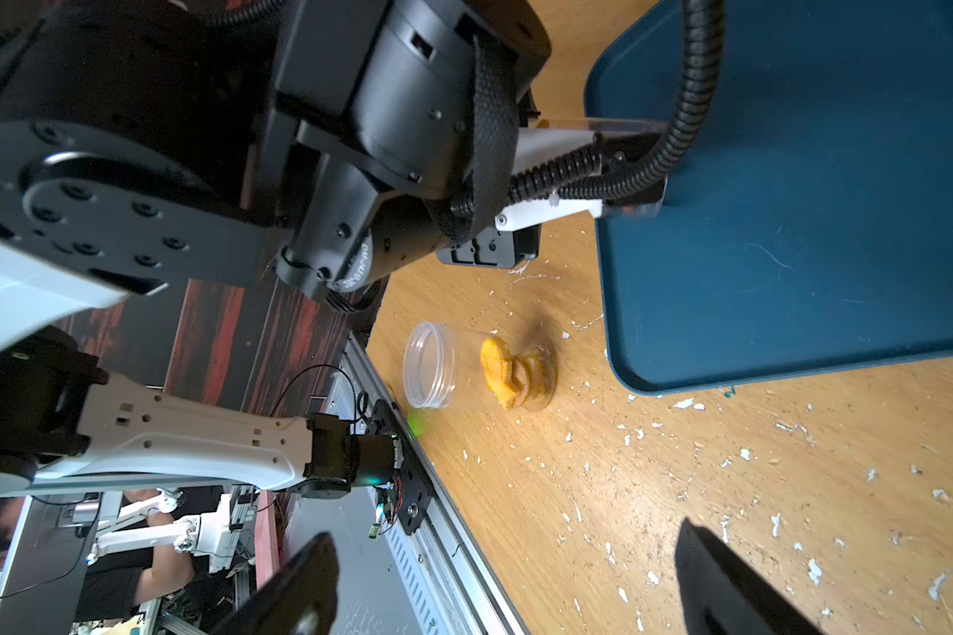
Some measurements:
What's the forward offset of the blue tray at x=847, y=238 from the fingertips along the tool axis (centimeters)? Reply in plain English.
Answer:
Ignoring sideways offset, the blue tray at x=847, y=238 is ahead of the fingertips along the gripper's pointing direction by 15.3 cm.
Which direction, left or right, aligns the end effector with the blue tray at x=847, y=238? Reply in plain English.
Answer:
To reach the blue tray at x=847, y=238, the hand has to go right.
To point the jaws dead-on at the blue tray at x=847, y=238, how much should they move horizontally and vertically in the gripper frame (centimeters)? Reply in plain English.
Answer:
To center the blue tray at x=847, y=238 on the tool axis, the gripper moves 19.1 cm to the right and 3.4 cm up.
